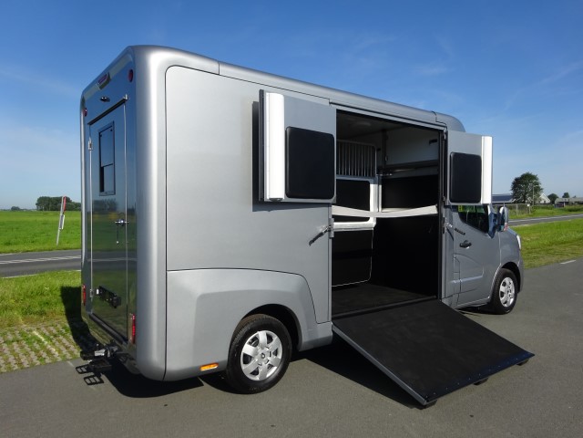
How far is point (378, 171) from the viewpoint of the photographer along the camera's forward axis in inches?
270

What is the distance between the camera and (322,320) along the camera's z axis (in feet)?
14.0

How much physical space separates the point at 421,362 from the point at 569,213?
2879 inches

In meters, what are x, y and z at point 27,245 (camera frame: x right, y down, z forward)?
(-12.79, 1.26, 21.62)

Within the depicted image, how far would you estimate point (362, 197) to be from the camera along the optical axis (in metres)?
6.62

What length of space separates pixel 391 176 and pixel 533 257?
29.5ft

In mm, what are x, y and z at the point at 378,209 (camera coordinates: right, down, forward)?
(1337, -147, 6852)

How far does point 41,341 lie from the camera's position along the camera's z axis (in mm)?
5180

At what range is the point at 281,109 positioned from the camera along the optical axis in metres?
3.75

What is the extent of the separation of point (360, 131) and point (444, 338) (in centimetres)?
321

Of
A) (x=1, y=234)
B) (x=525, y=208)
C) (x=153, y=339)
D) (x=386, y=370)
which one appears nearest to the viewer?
(x=153, y=339)

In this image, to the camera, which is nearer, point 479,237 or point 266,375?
point 266,375

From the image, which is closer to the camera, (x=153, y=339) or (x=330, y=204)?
(x=153, y=339)

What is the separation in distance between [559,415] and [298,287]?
7.55ft

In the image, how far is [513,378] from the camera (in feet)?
14.0

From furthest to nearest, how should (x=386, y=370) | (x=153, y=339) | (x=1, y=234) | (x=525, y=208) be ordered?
(x=525, y=208) → (x=1, y=234) → (x=386, y=370) → (x=153, y=339)

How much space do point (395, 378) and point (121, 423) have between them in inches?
86.9

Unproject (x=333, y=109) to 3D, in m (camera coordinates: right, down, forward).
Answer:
(0.41, -1.06, 4.31)

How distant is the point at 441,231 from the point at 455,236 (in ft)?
1.05

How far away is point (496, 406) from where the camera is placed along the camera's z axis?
145 inches

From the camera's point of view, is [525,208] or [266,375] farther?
[525,208]

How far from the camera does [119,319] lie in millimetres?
3701

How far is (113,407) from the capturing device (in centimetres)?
363
